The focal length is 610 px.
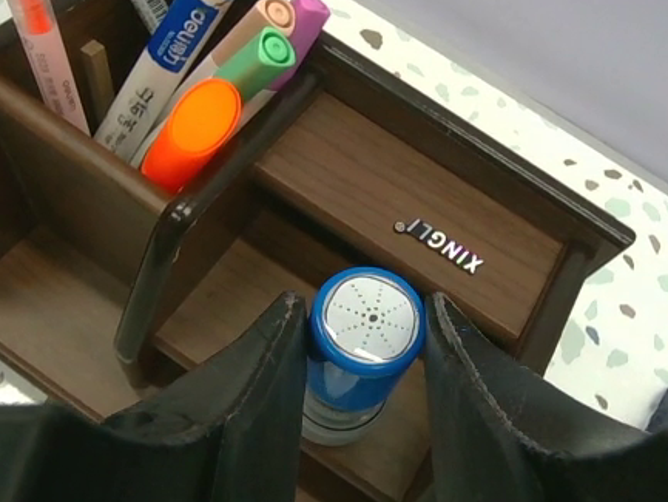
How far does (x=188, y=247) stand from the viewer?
0.575 ft

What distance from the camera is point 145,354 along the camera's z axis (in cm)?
19.7

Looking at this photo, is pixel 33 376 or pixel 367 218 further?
pixel 33 376

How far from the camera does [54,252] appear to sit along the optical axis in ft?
0.790

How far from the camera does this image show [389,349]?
136 mm

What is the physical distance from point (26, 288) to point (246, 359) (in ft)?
0.548

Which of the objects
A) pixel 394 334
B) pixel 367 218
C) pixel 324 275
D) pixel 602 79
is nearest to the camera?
pixel 394 334

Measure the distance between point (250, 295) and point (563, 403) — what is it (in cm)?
13.7

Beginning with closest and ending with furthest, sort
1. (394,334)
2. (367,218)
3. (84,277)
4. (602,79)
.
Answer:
(394,334) → (367,218) → (84,277) → (602,79)

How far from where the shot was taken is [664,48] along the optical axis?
0.359m

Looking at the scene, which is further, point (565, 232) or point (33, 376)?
point (33, 376)

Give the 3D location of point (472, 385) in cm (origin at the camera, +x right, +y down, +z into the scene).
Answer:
(2.0, 2.0, 8.8)

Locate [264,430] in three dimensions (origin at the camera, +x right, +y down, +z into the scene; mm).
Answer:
(-8, 21, 71)

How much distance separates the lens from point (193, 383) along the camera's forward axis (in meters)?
0.091

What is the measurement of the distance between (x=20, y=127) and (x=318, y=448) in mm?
128

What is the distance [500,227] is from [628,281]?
21.2 cm

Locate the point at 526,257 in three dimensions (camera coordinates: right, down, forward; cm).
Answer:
(5.9, 0.2, 18.4)

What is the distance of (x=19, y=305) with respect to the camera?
23.2 centimetres

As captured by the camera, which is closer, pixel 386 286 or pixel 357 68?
pixel 386 286

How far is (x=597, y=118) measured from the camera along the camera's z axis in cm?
41.6

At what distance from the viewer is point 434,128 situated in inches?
7.44

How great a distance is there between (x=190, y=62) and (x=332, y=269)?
0.082 metres

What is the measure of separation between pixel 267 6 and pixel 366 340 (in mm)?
97
